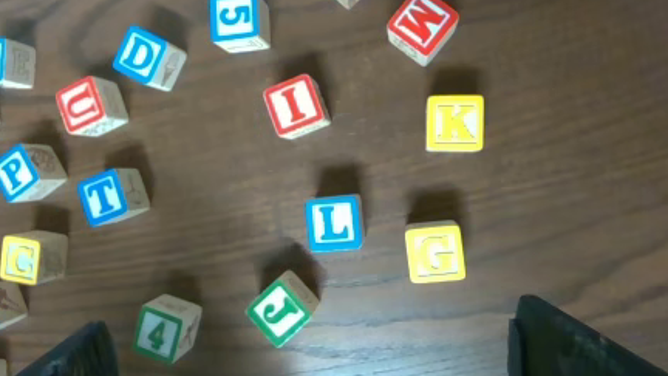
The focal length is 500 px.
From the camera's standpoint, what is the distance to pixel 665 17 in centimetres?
29.2

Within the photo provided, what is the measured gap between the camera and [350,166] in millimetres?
320

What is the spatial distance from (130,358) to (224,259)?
101mm

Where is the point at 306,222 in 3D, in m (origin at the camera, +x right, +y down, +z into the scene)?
(-0.018, 0.022, 0.325)

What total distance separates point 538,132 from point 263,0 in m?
0.191

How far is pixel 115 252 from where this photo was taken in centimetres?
34.5

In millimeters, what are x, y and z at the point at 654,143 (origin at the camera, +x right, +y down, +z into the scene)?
(181, -26, 296)

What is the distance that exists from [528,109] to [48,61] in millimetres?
330

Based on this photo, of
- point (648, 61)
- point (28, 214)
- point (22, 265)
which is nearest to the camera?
point (648, 61)

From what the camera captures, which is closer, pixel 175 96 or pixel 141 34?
pixel 141 34

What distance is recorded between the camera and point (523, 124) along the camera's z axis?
305 millimetres

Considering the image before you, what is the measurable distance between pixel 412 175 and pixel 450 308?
3.31 inches

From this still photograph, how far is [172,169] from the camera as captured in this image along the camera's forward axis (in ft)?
1.105

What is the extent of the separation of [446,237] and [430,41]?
110 millimetres

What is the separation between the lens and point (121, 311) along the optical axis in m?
0.346

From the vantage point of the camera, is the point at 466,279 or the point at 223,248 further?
the point at 223,248

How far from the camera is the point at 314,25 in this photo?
32.0cm

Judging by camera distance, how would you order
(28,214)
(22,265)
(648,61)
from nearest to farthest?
(648,61) < (22,265) < (28,214)

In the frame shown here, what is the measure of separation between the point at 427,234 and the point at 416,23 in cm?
11.8

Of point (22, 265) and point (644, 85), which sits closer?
point (644, 85)

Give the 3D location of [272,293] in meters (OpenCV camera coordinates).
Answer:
(-0.037, 0.062, 0.299)

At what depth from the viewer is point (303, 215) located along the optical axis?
0.325 metres

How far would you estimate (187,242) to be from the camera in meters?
0.337
